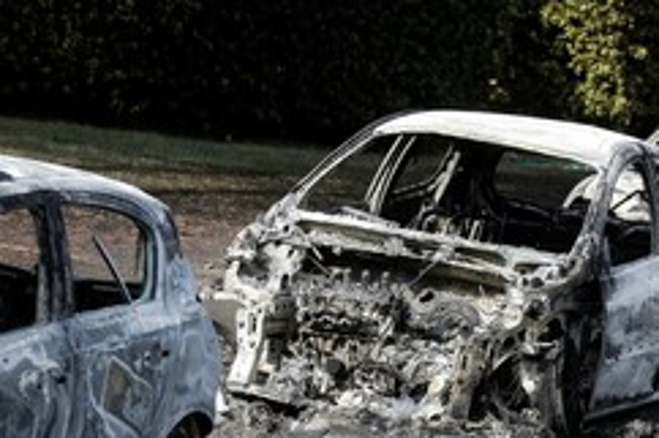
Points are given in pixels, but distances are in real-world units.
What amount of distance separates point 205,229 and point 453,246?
709 centimetres

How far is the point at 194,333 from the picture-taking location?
1127cm

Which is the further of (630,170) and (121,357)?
(630,170)

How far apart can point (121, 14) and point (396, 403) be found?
13.7m

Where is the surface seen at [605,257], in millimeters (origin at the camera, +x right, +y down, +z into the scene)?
(1359, 188, 14207)

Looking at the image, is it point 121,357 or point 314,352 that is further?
point 314,352

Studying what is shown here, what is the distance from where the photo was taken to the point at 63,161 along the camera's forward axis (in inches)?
893

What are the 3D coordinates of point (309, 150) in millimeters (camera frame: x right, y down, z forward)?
(-198, -662, 28198)

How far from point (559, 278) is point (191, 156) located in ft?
38.5

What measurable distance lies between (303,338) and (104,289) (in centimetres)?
293

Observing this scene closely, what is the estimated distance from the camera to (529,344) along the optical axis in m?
13.5

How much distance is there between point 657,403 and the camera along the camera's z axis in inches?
617

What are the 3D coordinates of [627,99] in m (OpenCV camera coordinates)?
(3.34, -1.34, 32.27)

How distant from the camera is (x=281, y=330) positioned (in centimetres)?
1379

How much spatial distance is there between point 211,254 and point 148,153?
16.8ft

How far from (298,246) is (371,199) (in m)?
1.45

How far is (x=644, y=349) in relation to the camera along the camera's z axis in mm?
14757

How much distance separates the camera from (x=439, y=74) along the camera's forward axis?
100 feet

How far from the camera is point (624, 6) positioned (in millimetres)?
32662

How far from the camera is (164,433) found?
36.0 feet
